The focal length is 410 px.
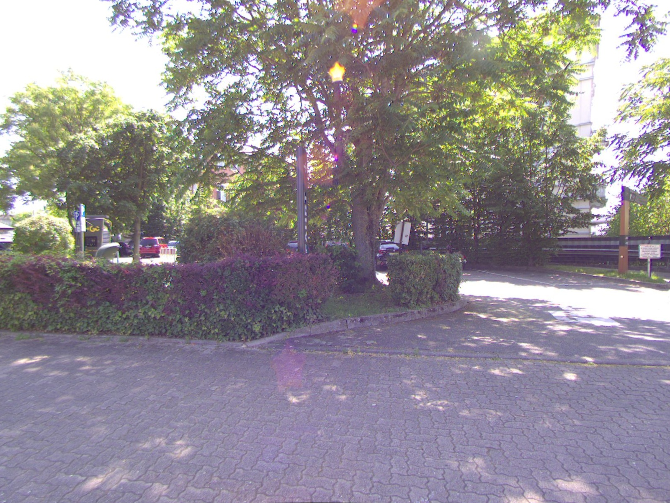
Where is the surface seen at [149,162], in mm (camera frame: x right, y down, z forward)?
(-9550, -4406, 20935)

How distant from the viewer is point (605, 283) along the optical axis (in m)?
13.3

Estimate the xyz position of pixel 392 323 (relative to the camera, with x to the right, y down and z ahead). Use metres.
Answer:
(0.91, 1.09, 6.55)

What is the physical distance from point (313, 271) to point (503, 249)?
1740 centimetres

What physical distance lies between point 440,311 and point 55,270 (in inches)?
252

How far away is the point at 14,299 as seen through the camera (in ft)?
19.3

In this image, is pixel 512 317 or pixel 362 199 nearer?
pixel 512 317

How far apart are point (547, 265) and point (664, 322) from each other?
12407 millimetres

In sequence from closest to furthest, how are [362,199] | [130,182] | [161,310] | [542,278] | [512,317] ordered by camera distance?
1. [161,310]
2. [512,317]
3. [362,199]
4. [542,278]
5. [130,182]

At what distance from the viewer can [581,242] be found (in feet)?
74.2

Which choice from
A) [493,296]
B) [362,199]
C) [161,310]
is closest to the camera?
[161,310]

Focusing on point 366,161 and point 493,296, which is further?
point 493,296

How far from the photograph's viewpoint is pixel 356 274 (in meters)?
10.4

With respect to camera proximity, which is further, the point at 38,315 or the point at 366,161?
the point at 366,161

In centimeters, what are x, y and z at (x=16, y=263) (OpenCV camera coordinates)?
(-462, 16, 581)

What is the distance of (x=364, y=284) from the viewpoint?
32.4 ft

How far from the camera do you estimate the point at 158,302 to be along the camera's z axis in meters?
5.63

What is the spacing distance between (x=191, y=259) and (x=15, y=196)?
2121 cm

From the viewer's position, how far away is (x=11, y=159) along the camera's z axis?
73.2 feet

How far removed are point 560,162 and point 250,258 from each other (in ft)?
56.9

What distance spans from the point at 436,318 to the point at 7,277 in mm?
6736

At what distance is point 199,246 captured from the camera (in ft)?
20.9

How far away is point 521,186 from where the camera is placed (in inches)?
750
